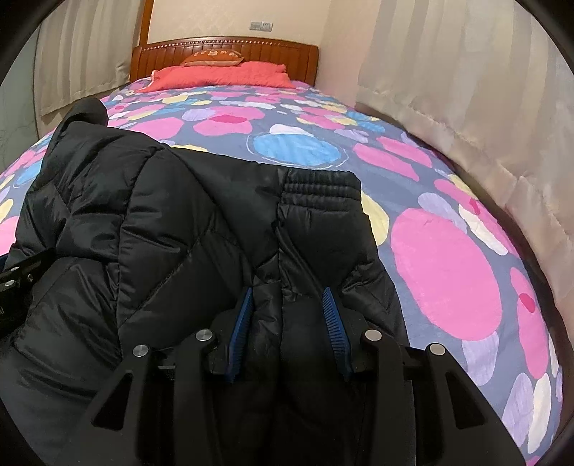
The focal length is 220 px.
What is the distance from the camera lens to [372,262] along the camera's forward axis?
0.11m

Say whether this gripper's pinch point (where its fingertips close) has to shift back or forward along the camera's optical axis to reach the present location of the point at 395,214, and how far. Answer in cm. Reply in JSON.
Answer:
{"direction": "forward", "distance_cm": 9.8}

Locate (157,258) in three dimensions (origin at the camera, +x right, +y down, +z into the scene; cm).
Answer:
(-6.1, 0.9, 8.8)

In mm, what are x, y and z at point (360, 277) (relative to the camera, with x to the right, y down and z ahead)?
(38, 20, 113)

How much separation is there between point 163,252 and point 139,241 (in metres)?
0.01

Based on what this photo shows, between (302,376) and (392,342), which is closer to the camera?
(392,342)

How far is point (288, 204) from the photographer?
11.5cm

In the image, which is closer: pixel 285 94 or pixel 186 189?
pixel 186 189

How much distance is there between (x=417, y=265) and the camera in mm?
177

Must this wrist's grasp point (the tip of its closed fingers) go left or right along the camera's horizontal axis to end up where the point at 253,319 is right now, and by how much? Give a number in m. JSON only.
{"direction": "left", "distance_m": 0.019}

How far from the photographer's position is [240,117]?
41.3 cm

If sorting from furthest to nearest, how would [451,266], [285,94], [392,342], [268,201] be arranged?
[285,94]
[451,266]
[268,201]
[392,342]

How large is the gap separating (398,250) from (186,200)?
7.05 inches

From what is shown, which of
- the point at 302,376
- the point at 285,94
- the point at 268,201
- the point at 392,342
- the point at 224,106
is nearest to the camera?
the point at 392,342

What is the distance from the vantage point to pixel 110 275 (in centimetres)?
8.3

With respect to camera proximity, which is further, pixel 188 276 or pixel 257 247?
pixel 257 247

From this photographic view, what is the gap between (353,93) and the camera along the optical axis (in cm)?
86.1

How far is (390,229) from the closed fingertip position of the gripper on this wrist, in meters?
0.14

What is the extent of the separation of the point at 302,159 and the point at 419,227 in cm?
17.7

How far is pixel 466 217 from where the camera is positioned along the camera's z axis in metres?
0.27

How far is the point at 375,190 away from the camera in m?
0.26

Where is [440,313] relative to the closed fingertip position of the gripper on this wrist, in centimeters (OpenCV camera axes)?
(12.3, 2.4, 1.4)

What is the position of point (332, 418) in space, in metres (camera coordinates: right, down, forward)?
(0.021, 0.087, 0.080)

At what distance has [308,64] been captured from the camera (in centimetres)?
127.0

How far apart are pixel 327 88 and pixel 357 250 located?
148.4cm

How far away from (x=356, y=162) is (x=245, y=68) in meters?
1.16

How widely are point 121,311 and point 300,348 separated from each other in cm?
8.9
